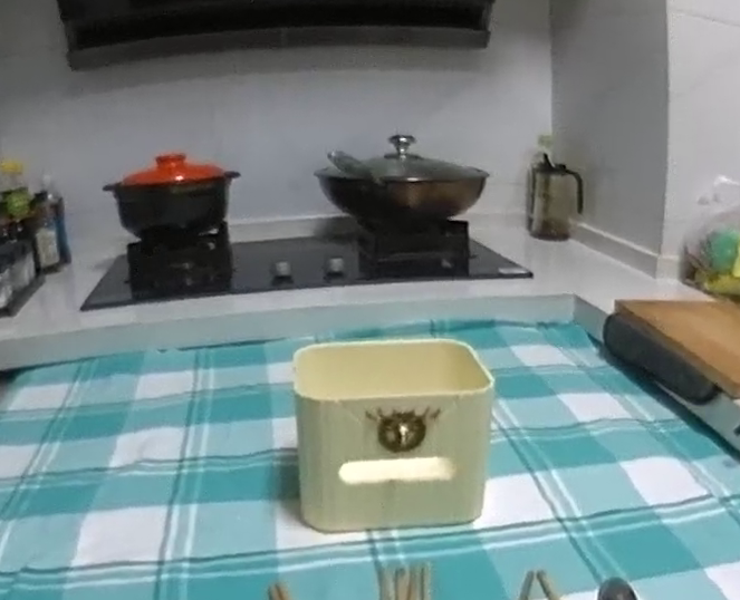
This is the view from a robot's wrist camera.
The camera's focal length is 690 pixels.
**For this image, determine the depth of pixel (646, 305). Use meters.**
0.946 meters.

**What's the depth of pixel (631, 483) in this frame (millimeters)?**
621 millimeters.

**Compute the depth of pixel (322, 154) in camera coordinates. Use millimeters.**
1522 millimeters.

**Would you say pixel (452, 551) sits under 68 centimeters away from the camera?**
Yes.

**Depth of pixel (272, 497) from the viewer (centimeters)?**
60.4 centimeters.

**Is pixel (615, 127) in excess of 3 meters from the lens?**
No.

